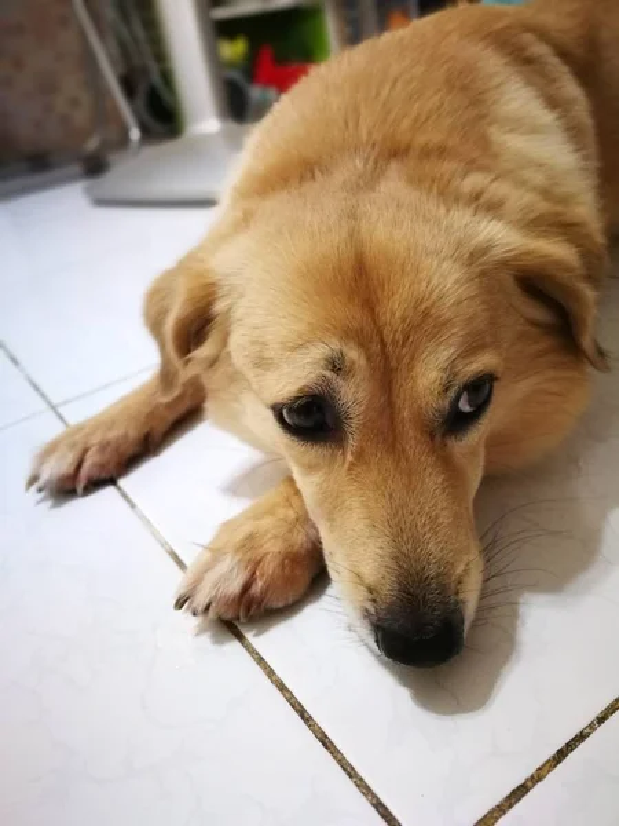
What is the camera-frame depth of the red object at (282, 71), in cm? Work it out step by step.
Opposite edges: (257, 51), (307, 72)
Real size across the view ≈ 7.9 cm
Apparent size = √((307 − 257)² + (72 − 51)²) = 54 px
Focal length ≈ 710 px
Distance = focal length × real size ÷ apparent size = 710 × 7.9 ÷ 54 = 103.9 cm
